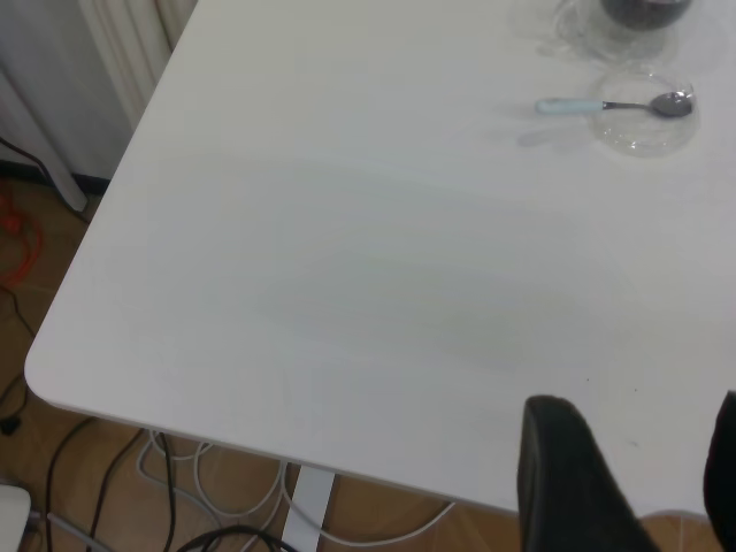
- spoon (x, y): column 611, row 105
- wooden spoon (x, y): Wooden spoon not visible.
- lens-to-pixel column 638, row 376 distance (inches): 19.1
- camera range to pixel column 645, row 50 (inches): 23.7
